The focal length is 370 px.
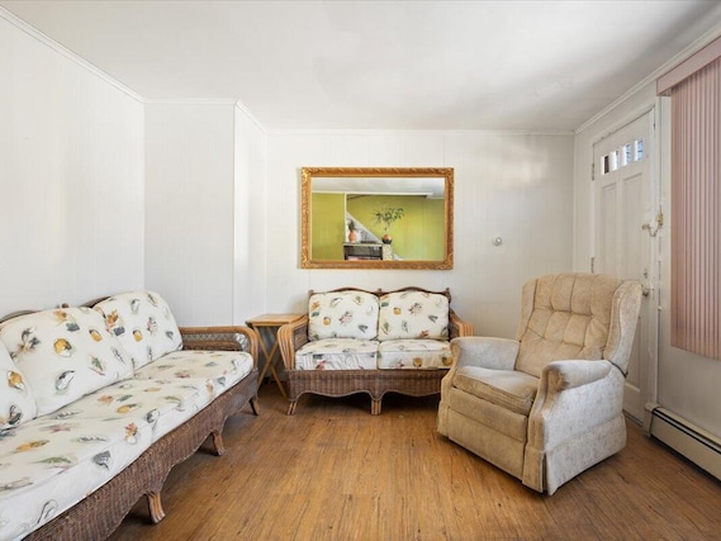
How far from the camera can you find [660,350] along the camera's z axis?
2.50 metres

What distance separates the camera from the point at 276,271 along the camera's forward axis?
370cm

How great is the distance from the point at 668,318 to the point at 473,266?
5.14 feet

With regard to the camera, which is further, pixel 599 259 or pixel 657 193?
pixel 599 259

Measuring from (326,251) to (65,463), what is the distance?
2.70 m

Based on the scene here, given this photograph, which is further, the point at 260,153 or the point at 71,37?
the point at 260,153

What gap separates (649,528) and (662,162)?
83.1 inches

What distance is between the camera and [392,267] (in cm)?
369

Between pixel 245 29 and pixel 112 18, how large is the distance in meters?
0.69

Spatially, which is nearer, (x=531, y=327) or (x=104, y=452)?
(x=104, y=452)

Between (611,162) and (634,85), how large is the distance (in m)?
0.60

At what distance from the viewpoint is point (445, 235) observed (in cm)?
366

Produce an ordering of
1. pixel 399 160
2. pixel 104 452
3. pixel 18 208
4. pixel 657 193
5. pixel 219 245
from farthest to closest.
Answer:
1. pixel 399 160
2. pixel 219 245
3. pixel 657 193
4. pixel 18 208
5. pixel 104 452

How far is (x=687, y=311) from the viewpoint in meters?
2.20

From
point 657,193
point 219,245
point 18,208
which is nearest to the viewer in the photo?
point 18,208

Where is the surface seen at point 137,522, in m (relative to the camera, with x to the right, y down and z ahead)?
(-0.99, 1.12, 1.63)

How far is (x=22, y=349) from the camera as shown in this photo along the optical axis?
1.69m

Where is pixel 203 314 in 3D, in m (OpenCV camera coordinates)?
(-1.29, 0.36, 3.03)

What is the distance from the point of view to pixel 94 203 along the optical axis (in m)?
2.52

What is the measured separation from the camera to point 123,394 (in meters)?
1.82

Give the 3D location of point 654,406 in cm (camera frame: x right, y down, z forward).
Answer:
(190, 88, 248)

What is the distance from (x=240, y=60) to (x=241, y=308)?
185 centimetres

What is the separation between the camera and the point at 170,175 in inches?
120
